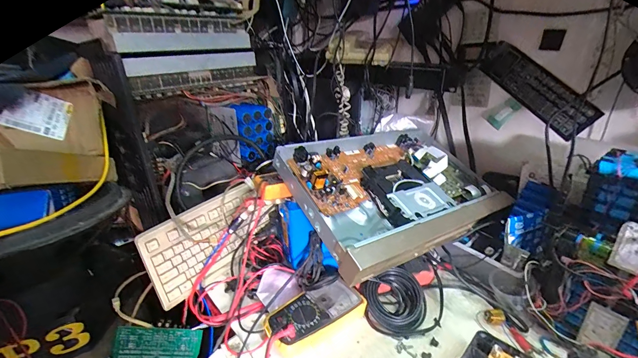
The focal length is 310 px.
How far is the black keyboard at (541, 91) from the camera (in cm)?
61.0
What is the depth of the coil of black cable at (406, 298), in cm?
53.0
